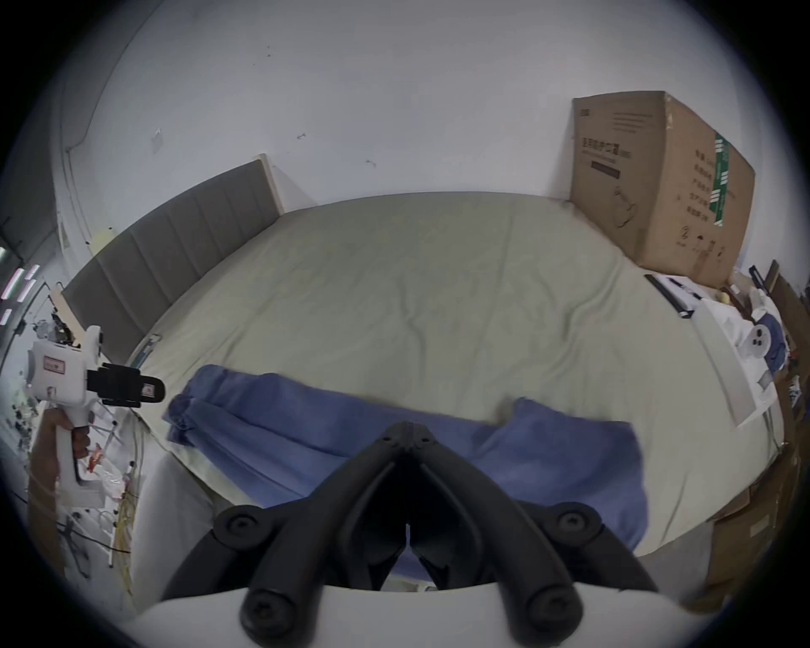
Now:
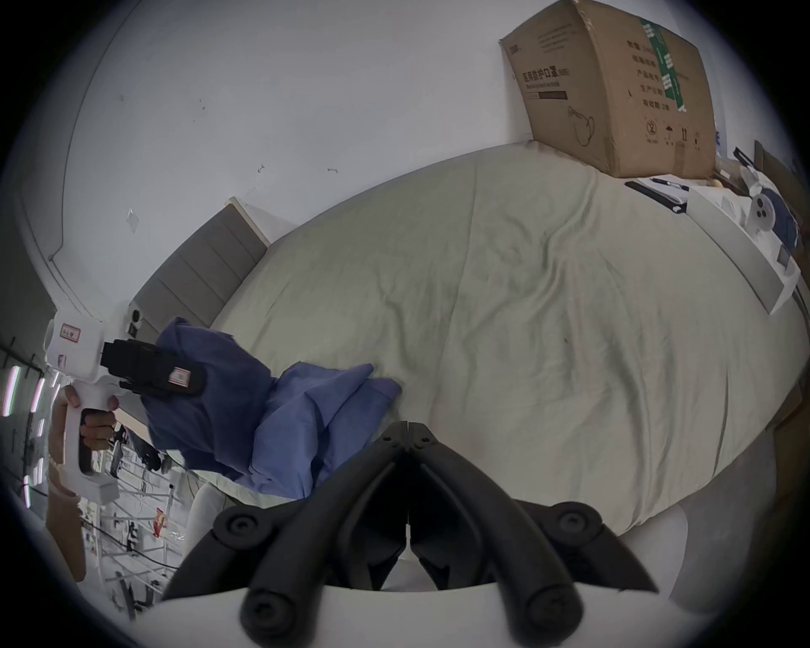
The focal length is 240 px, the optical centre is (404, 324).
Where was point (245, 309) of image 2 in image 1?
[244, 274]
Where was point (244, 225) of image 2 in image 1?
[264, 185]
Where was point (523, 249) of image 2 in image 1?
[548, 314]
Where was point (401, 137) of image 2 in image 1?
[449, 155]
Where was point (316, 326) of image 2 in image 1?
[326, 323]
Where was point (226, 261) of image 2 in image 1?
[235, 216]
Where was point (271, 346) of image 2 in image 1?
[270, 330]
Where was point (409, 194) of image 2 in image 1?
[442, 215]
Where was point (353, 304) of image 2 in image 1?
[371, 314]
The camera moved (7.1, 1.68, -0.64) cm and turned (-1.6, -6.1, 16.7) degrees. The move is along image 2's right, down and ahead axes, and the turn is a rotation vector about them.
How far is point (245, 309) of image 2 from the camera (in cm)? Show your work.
Same point in image 1: (244, 274)
Lens distortion: too large to triangulate
Depth by eye: about 67.5 cm
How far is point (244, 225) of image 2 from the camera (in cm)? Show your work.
Same point in image 1: (264, 185)
Lens distortion: too large to triangulate
Depth by eye: about 106.3 cm
